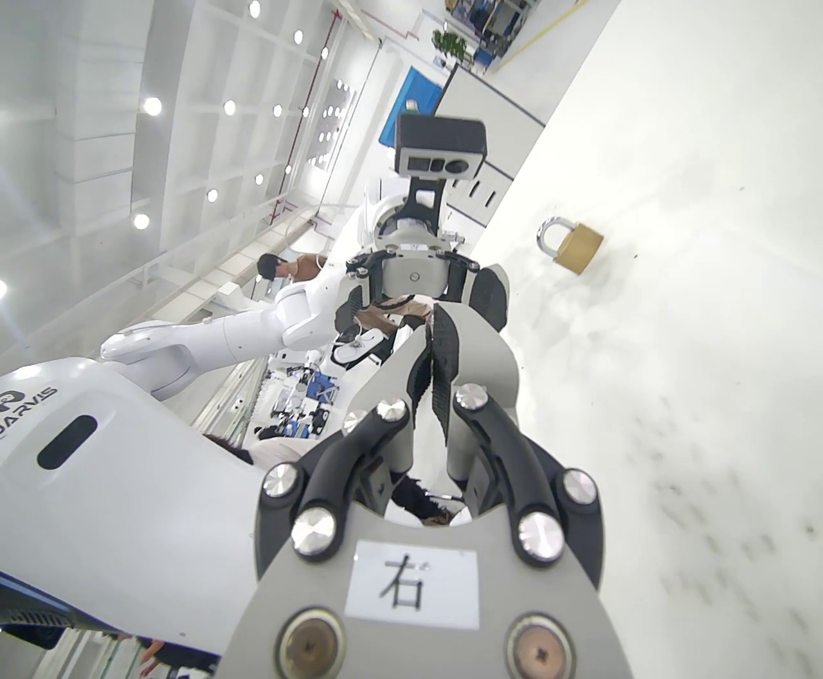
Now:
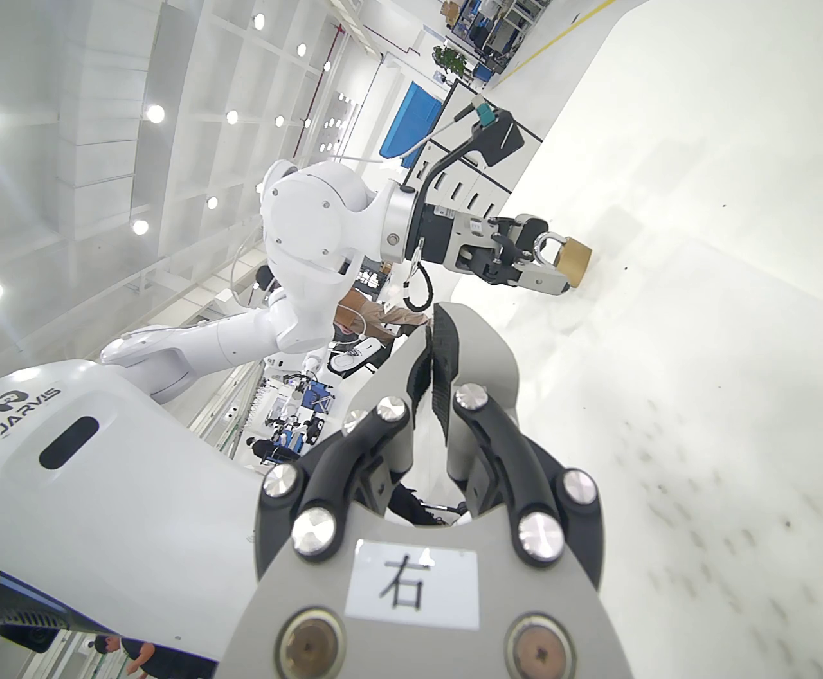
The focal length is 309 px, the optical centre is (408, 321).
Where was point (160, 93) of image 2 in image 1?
[156, 85]
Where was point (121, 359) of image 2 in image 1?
[122, 356]
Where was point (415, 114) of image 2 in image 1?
[414, 100]
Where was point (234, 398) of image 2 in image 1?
[240, 390]
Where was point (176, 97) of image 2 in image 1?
[173, 88]
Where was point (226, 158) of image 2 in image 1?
[225, 150]
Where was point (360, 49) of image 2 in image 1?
[358, 35]
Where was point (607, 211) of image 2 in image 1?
[616, 196]
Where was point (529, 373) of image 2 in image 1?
[535, 367]
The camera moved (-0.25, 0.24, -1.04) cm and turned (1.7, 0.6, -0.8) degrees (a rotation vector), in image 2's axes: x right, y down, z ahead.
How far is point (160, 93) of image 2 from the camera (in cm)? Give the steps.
In image 1: (156, 85)
Lens distortion: too large to triangulate
Depth ≈ 294.8 cm
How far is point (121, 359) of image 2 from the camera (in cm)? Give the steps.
In image 1: (122, 356)
Lens distortion: too large to triangulate
Depth ≈ 47.4 cm
